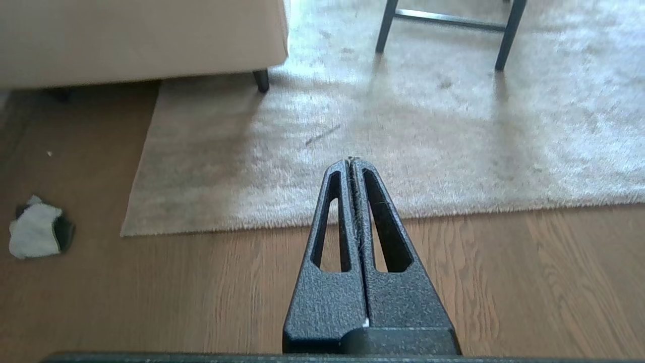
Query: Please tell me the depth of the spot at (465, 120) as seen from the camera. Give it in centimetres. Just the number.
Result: 89.5
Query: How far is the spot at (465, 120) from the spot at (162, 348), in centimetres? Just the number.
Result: 89.4
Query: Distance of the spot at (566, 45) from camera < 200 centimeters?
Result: yes
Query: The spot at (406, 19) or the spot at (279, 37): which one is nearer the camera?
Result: spot at (279, 37)
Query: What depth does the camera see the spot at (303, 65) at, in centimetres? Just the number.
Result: 103.7
